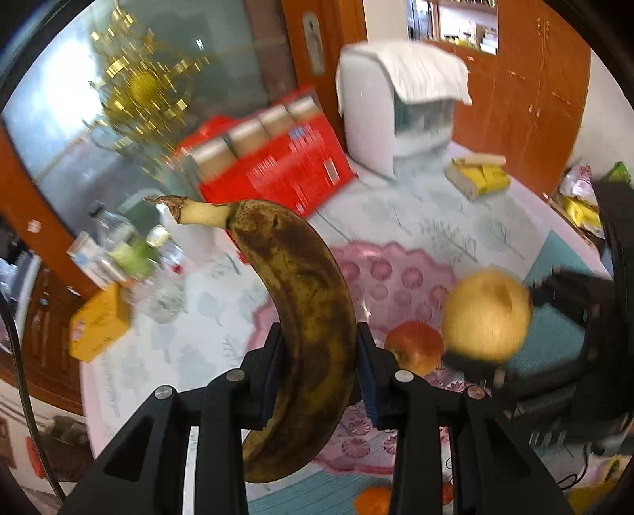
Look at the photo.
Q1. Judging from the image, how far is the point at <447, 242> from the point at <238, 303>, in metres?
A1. I'd say 0.366 m.

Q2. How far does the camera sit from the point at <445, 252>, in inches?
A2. About 14.6 in.

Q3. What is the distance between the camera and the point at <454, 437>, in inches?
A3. 2.3 in from the camera.

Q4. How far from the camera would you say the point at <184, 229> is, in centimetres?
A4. 38.3 cm from the camera.

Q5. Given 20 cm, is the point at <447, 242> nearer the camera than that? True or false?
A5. false

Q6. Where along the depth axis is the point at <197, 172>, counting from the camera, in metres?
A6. The point at <197, 172> sits about 0.305 m away.

